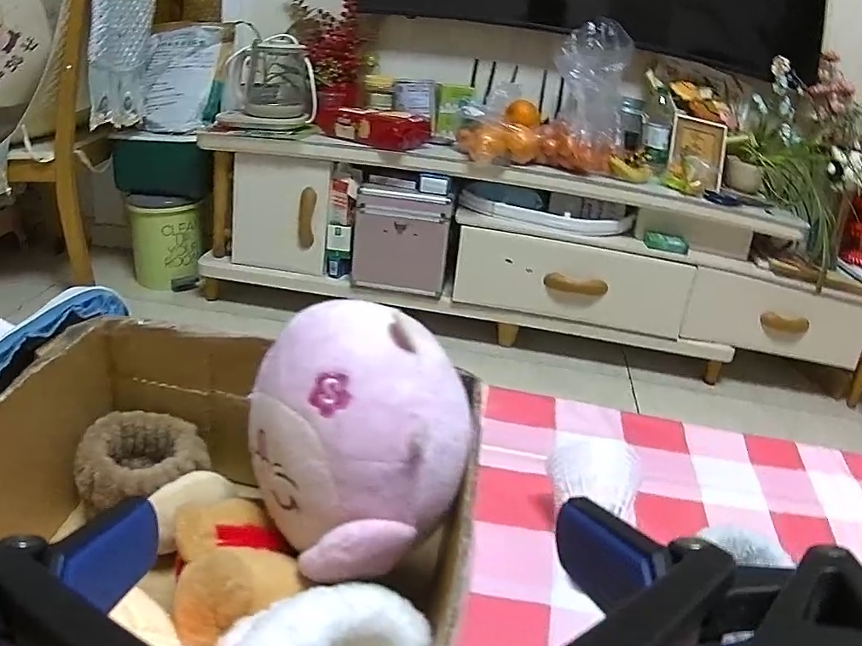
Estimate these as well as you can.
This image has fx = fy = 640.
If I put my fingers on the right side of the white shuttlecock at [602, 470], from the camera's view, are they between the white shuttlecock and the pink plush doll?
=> no
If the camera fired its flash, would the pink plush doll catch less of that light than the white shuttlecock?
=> no
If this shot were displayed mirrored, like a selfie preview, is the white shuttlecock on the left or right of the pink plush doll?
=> left
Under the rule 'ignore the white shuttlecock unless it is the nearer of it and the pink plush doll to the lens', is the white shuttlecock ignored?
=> yes
